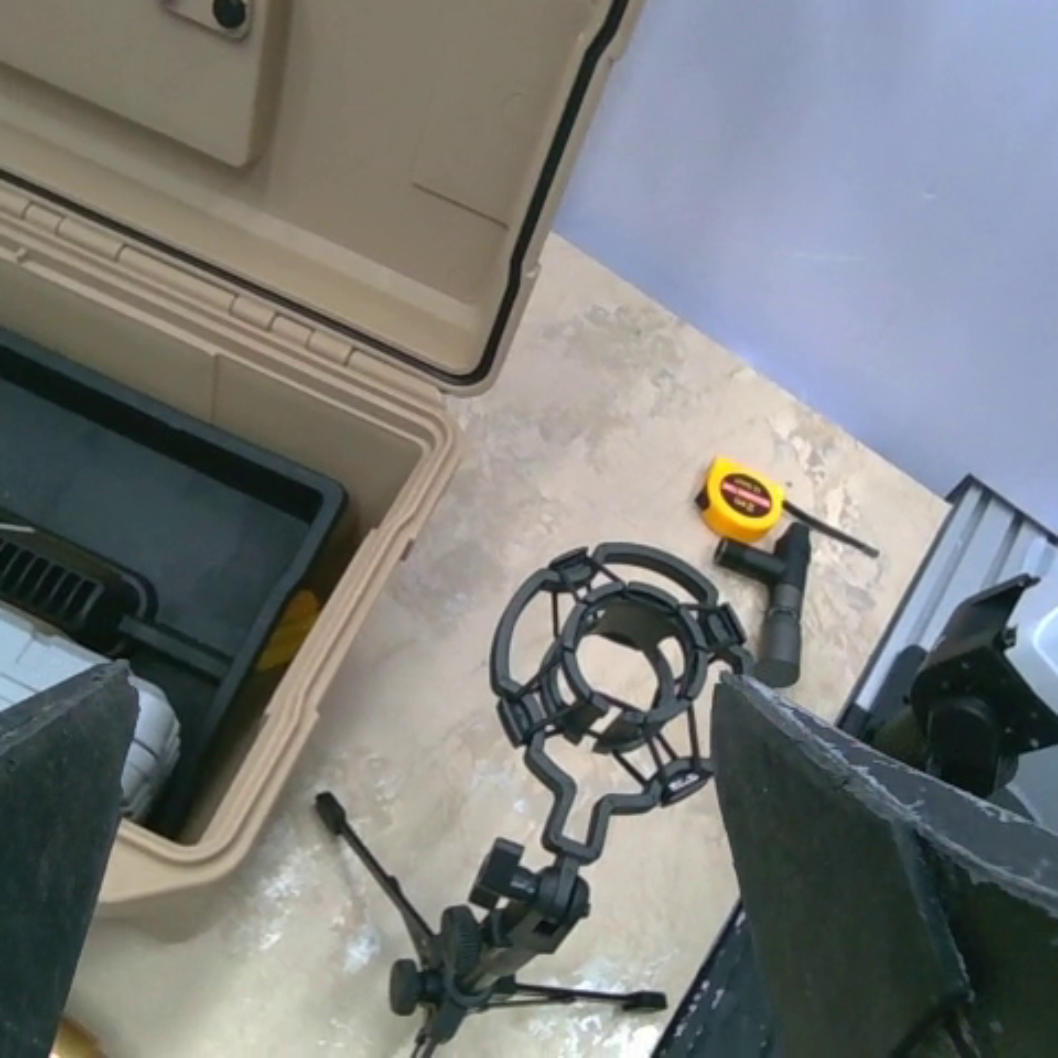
**To slide the tan case located at [236, 203] to the nearest side edge of the photo, which way should it move, left or right?**
left

**Would you be wrong to say the yellow tape measure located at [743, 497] is in neither the centre nor the right of the picture?**
yes

**If the left and right halves of the photo were swapped, would the yellow tape measure end up in the right half?**
no

